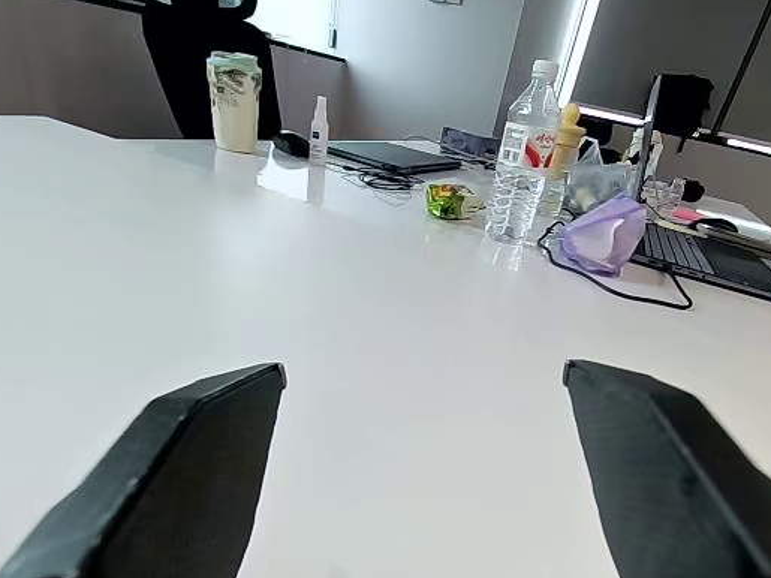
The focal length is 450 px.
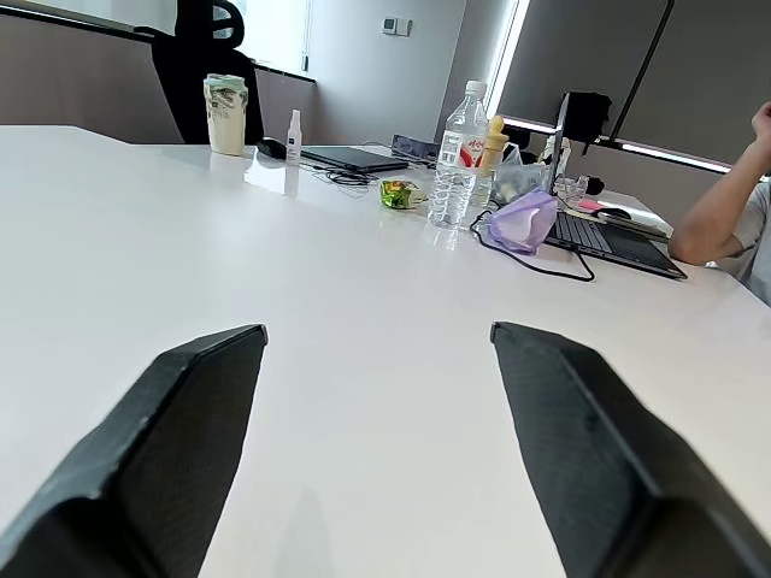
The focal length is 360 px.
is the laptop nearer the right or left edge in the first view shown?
Right.
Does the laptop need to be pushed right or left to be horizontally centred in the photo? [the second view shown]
Left.
